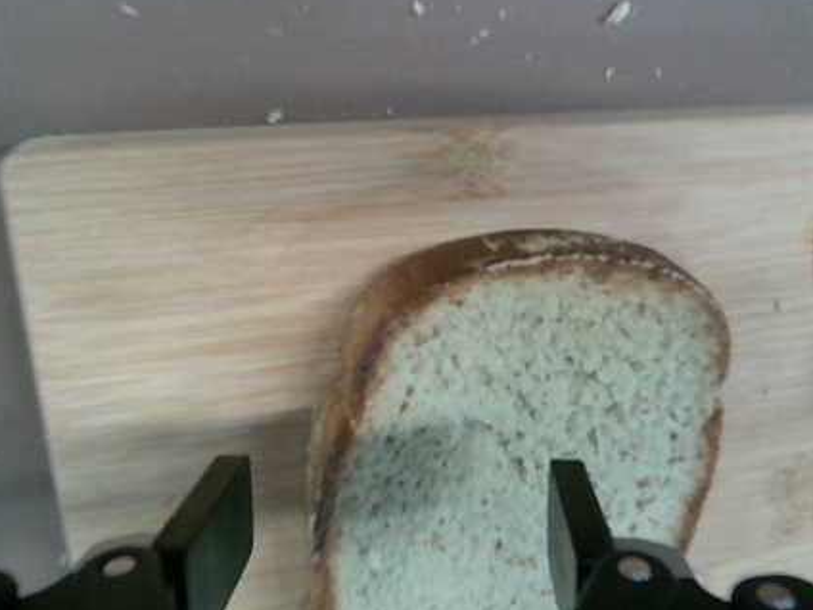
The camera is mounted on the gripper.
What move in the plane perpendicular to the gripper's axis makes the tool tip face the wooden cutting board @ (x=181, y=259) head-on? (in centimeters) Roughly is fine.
5 left and 5 up
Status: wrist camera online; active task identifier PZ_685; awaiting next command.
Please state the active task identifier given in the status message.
The identifier is PZ_685.
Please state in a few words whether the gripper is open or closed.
The gripper is open.
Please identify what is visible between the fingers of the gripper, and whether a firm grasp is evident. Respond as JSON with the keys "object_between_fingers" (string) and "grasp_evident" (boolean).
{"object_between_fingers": "sliced bread", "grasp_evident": false}
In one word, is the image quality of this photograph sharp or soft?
Soft
